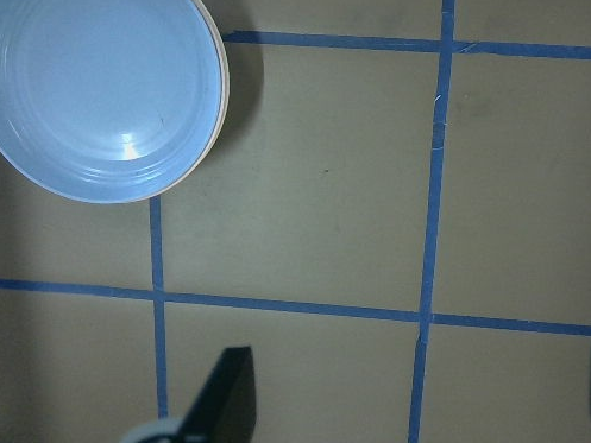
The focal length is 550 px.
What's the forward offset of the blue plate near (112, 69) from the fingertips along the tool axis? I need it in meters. 0.32
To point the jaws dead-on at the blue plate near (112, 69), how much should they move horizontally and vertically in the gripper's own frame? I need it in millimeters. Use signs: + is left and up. 237, 98
